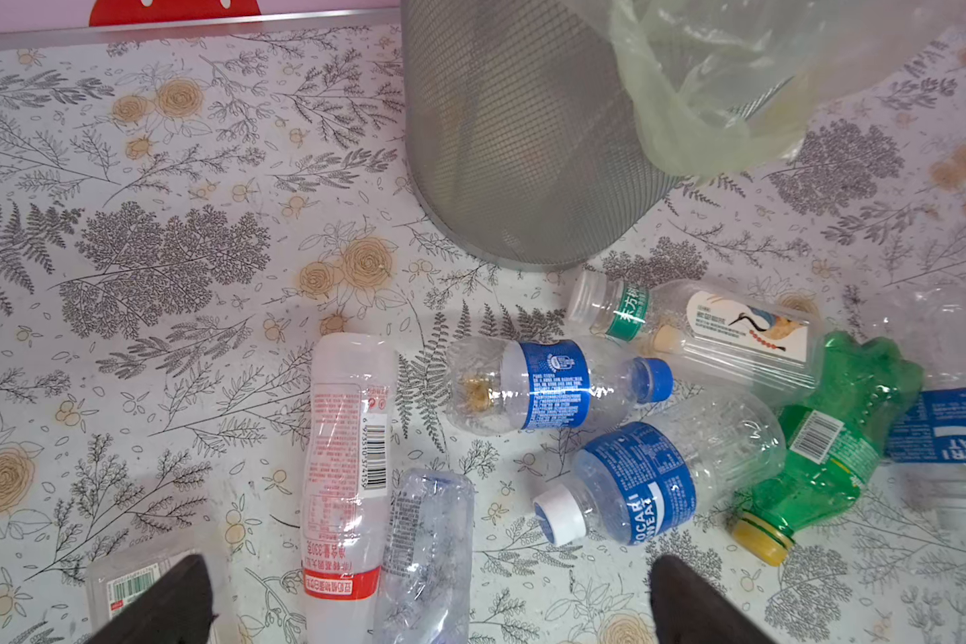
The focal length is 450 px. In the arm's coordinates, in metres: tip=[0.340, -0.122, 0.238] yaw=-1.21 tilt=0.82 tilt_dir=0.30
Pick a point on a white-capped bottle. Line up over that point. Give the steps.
White-capped bottle: pixel (666, 465)
Where the gripper would land: (409, 528)
Gap right in the picture ≈ 0.154 m
Gap up in the picture ≈ 0.033 m
Picture right, in the arm's axes = (cos(yaw), sin(yaw)) = (cos(-1.21), sin(-1.21)) = (0.353, -0.936)
Picture up, in the arm's axes = (-sin(yaw), cos(yaw)) = (0.936, 0.353)
Move = gap right * picture right + gap up * picture up = 0.154 * (0.353, -0.936) + 0.033 * (0.936, 0.353) = (0.085, -0.132) m
New position = tip + move = (0.340, -0.122) + (0.085, -0.132) = (0.425, -0.254) m
Length of the move = sqrt(0.085^2 + (-0.132)^2) = 0.157 m
Lined up already (within 0.02 m)? 0.157 >= 0.02, so no
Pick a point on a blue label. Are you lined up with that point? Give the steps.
Blue label: pixel (957, 429)
Where the gripper would land: (409, 528)
Gap right in the picture ≈ 0.370 m
Gap up in the picture ≈ 0.055 m
Picture right, in the arm's axes = (cos(yaw), sin(yaw)) = (cos(-1.21), sin(-1.21)) = (0.353, -0.936)
Picture up, in the arm's axes = (-sin(yaw), cos(yaw)) = (0.936, 0.353)
Move = gap right * picture right + gap up * picture up = 0.370 * (0.353, -0.936) + 0.055 * (0.936, 0.353) = (0.182, -0.327) m
New position = tip + move = (0.340, -0.122) + (0.182, -0.327) = (0.522, -0.449) m
Length of the move = sqrt(0.182^2 + (-0.327)^2) = 0.374 m
Lined up (within 0.02 m)? 0.374 >= 0.02, so no
